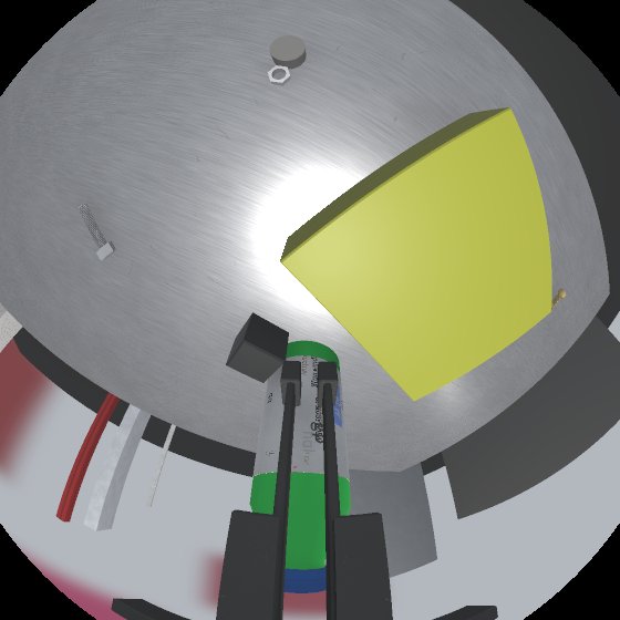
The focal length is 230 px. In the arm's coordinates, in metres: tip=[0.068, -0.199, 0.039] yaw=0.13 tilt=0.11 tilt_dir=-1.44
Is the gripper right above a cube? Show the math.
Cube: pixel (258, 349)
Going straight down, the gripper lands at: (310, 323)
Gap right in the image ≈ -0.030 m
Gap up in the image ≈ 0.003 m
Image right, in the arm's axes = (cos(yaw), sin(yaw)) = (cos(0.13), sin(0.13)) = (0.992, 0.130)
Image up, in the arm's axes = (-sin(yaw), cos(yaw)) = (-0.130, 0.992)
Move = gap right × image right + gap up × image up = -0.030 × (0.992, 0.130) + 0.003 × (-0.130, 0.992) = (-0.030, -0.001) m
New position = tip + move = (0.068, -0.199) + (-0.030, -0.001) = (0.038, -0.200) m
Distance to move = √((-0.030)² + (-0.001)²) = 0.030 m
Lined up (within 0.02 m)? 0.030 ≥ 0.02, so no
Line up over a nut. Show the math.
Nut: pixel (277, 70)
Going straight down, the gripper lands at: (310, 323)
Gap right in the image ≈ -0.018 m
Gap up in the image ≈ 0.152 m
Image right, in the arm's axes = (cos(yaw), sin(yaw)) = (cos(0.13), sin(0.13)) = (0.992, 0.130)
Image up, in the arm's axes = (-sin(yaw), cos(yaw)) = (-0.130, 0.992)
Move = gap right × image right + gap up × image up = -0.018 × (0.992, 0.130) + 0.152 × (-0.130, 0.992) = (-0.038, 0.148) m
New position = tip + move = (0.068, -0.199) + (-0.038, 0.148) = (0.030, -0.051) m
Distance to move = √((-0.038)² + 0.148²) = 0.153 m
Lined up before moving (within 0.02 m)? 0.153 ≥ 0.02, so no
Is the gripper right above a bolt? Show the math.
Bolt: pixel (96, 234)
Going straight down, the gripper lands at: (310, 323)
Gap right in the image ≈ -0.148 m
Gap up in the image ≈ 0.077 m
Image right, in the arm's axes = (cos(yaw), sin(yaw)) = (cos(0.13), sin(0.13)) = (0.992, 0.130)
Image up, in the arm's axes = (-sin(yaw), cos(yaw)) = (-0.130, 0.992)
Move = gap right × image right + gap up × image up = -0.148 × (0.992, 0.130) + 0.077 × (-0.130, 0.992) = (-0.157, 0.057) m
New position = tip + move = (0.068, -0.199) + (-0.157, 0.057) = (-0.089, -0.142) m
Distance to move = √((-0.157)² + 0.057²) = 0.167 m
Lined up (within 0.02 m)? 0.167 ≥ 0.02, so no
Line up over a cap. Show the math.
Cap: pixel (288, 52)
Going straight down, the gripper lands at: (310, 323)
Gap right in the image ≈ -0.013 m
Gap up in the image ≈ 0.158 m
Image right, in the arm's axes = (cos(yaw), sin(yaw)) = (cos(0.13), sin(0.13)) = (0.992, 0.130)
Image up, in the arm's axes = (-sin(yaw), cos(yaw)) = (-0.130, 0.992)
Move = gap right × image right + gap up × image up = -0.013 × (0.992, 0.130) + 0.158 × (-0.130, 0.992) = (-0.033, 0.155) m
New position = tip + move = (0.068, -0.199) + (-0.033, 0.155) = (0.035, -0.044) m
Distance to move = √((-0.033)² + 0.155²) = 0.158 m
Lined up before moving (within 0.02 m)? 0.158 ≥ 0.02, so no
